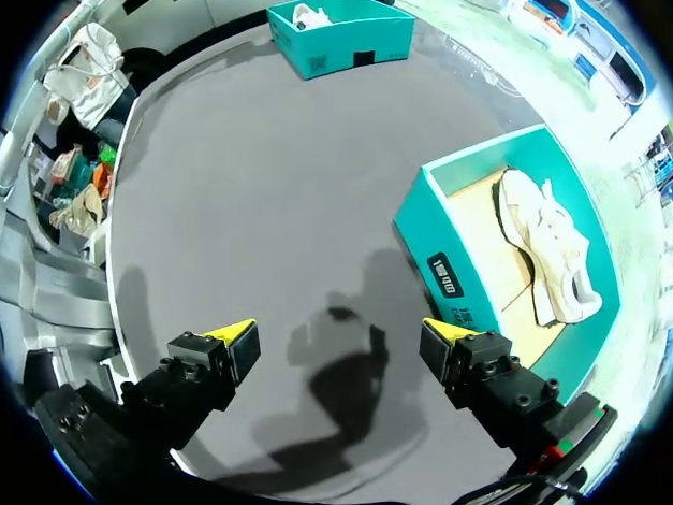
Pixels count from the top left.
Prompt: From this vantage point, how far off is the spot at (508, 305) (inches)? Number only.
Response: 11.1

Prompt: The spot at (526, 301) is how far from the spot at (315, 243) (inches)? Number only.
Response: 14.6

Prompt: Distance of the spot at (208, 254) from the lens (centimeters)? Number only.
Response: 33.8

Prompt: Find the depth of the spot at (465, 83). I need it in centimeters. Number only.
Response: 40.3

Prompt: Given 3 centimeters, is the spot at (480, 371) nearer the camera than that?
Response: Nope.

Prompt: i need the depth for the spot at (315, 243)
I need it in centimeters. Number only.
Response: 33.1

